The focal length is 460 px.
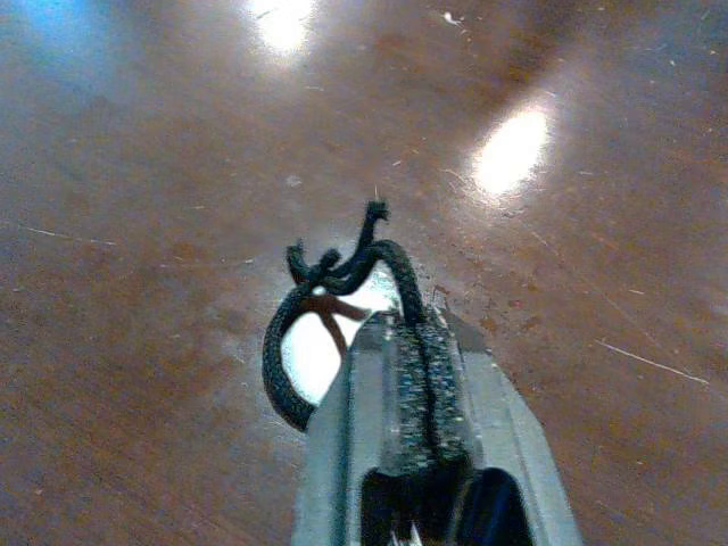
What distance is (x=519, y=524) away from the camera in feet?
0.20

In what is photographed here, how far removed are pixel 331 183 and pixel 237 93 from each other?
69 mm

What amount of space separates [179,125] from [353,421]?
0.16 meters

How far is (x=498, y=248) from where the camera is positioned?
0.16 metres

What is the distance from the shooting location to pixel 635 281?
0.16 m

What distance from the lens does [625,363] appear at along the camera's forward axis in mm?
140

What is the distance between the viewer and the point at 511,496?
0.213 ft

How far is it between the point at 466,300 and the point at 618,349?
0.05 metres

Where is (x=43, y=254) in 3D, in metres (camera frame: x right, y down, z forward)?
(-0.101, -0.004, 0.144)

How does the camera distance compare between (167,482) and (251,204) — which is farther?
(251,204)

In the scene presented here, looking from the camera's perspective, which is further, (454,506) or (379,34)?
(379,34)

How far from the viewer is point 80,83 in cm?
19.8

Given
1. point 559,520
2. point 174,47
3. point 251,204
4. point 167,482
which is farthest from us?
point 174,47

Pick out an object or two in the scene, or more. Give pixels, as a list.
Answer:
- black cord (331,279)

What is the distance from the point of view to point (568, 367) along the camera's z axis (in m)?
0.14

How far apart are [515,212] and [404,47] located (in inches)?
4.59

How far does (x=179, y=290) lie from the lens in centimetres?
14.1

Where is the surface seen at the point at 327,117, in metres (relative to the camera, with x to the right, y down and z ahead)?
(-0.016, -0.064, 0.197)
